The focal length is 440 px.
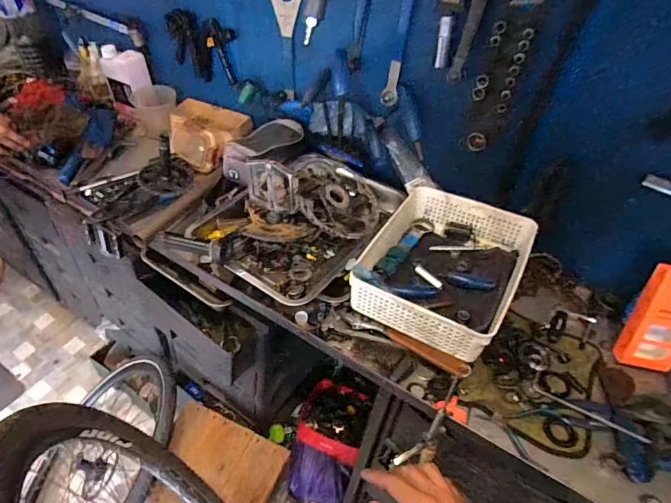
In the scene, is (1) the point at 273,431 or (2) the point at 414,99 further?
(1) the point at 273,431

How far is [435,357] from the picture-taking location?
2.369ft

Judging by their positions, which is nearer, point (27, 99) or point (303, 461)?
point (27, 99)

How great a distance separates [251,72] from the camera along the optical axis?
102.8 cm

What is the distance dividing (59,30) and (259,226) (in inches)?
38.87

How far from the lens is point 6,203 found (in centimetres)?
135.2

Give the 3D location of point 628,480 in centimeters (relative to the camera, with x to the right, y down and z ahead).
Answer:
(40.9, 32.2, 63.1)

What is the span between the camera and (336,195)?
88.7cm

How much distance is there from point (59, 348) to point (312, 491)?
1128mm

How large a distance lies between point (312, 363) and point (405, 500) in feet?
3.159

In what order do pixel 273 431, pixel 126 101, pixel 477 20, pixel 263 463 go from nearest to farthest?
1. pixel 477 20
2. pixel 263 463
3. pixel 126 101
4. pixel 273 431

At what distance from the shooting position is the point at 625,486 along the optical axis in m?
0.625

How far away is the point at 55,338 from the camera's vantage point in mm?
1662

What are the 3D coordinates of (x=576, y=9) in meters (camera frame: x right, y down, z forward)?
(0.343, -0.345, 0.674)

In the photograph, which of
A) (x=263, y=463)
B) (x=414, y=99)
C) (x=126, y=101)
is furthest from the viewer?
(x=126, y=101)

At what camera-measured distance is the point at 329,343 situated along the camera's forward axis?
759 mm

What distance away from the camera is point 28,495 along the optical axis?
1.191m

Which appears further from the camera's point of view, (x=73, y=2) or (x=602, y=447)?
(x=73, y=2)

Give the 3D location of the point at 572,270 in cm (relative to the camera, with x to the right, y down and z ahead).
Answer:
(46.4, 3.9, 90.0)

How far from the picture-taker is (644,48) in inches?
25.77

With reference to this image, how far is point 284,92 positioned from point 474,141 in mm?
451

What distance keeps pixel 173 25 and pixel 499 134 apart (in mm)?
791

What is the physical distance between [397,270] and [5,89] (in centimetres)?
124.2
